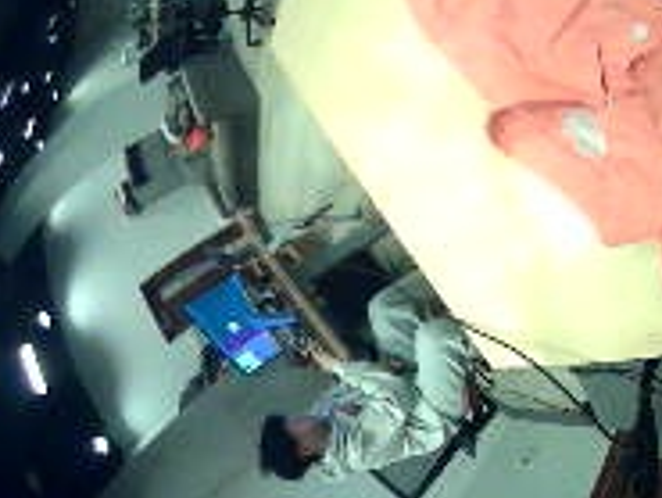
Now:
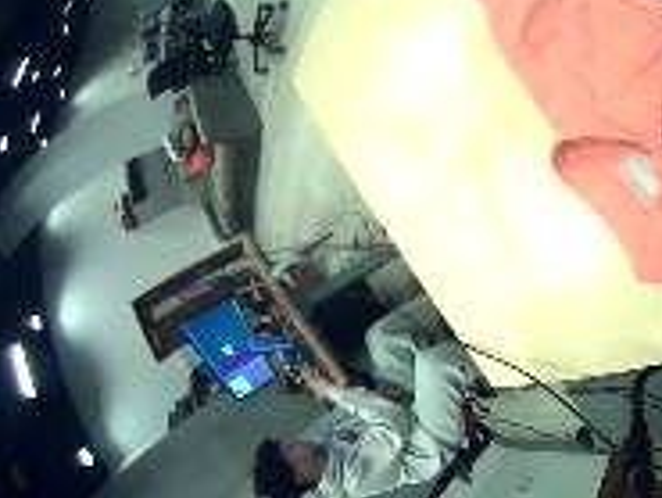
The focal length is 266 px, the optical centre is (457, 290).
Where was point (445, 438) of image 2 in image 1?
[448, 411]
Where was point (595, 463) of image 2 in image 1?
[598, 438]
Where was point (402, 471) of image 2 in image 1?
[406, 442]
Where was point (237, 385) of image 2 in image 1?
[245, 360]
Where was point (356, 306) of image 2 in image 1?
[356, 278]
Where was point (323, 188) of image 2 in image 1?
[322, 159]
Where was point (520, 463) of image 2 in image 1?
[523, 434]
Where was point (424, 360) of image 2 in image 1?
[425, 332]
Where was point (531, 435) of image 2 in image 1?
[535, 406]
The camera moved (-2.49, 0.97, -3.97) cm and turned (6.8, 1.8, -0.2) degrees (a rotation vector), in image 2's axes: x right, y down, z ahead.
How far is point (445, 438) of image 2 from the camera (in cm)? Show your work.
In image 1: (448, 411)
Lens distortion: too large to triangulate
Depth ~ 96.7 cm
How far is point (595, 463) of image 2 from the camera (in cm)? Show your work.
In image 1: (598, 438)
Lens distortion: too large to triangulate
Depth ~ 136.4 cm
